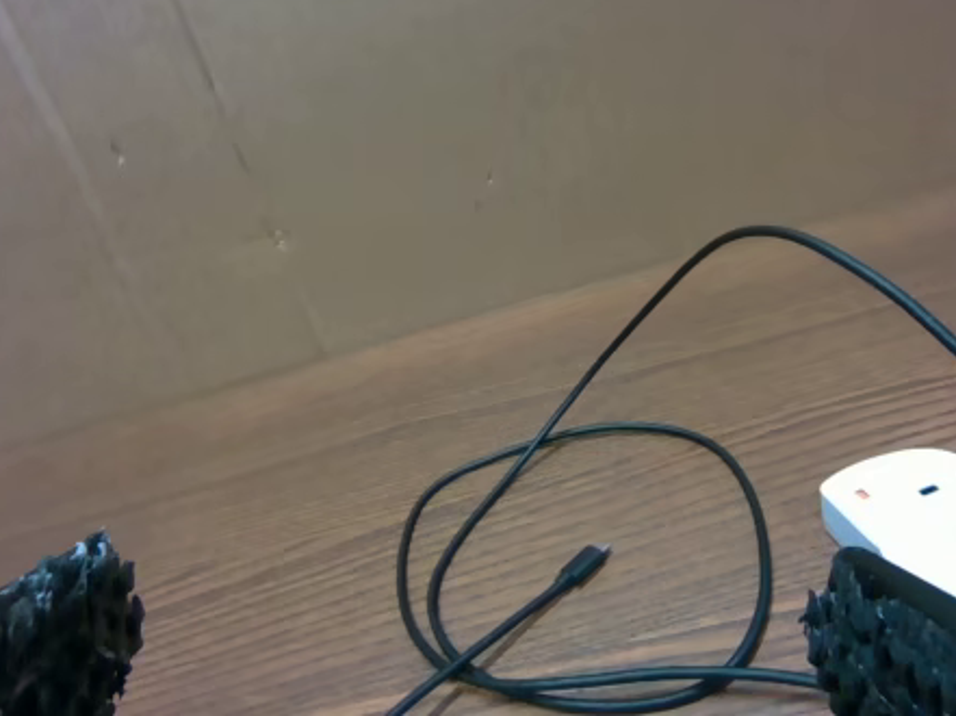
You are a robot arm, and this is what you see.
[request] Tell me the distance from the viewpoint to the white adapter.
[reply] The white adapter lies at roughly 284 mm from the camera.
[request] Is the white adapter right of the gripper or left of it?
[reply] The side of the gripper that the white adapter is on is the right.
